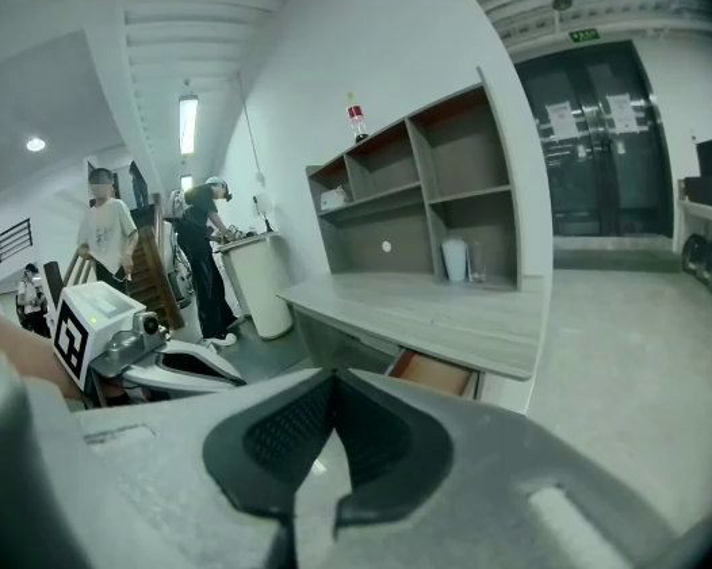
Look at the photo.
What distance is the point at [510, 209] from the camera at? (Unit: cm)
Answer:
Close to 53.5 centimetres.
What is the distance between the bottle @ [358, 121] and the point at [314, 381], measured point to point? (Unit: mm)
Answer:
It comes to 925 millimetres.
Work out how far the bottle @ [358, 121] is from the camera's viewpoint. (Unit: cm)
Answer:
Around 68.7 centimetres.
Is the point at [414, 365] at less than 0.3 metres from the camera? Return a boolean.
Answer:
False
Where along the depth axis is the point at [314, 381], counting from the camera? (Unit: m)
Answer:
Estimated at 0.095 metres.
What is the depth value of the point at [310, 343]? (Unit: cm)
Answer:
It's roughly 107.3 centimetres from the lens.
